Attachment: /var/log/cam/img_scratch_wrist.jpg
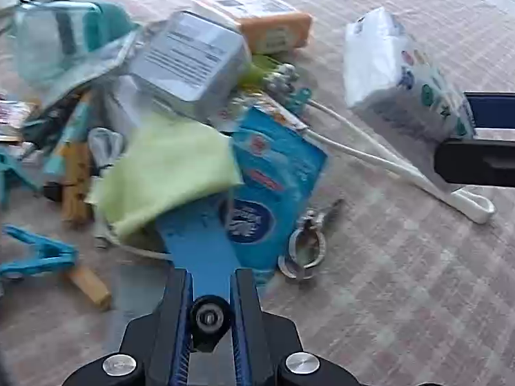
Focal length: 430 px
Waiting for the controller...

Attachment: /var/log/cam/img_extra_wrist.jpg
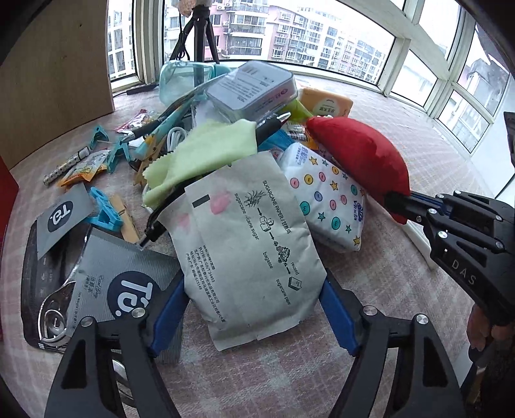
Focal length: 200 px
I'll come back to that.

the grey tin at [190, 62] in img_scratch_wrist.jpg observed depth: 0.288 metres
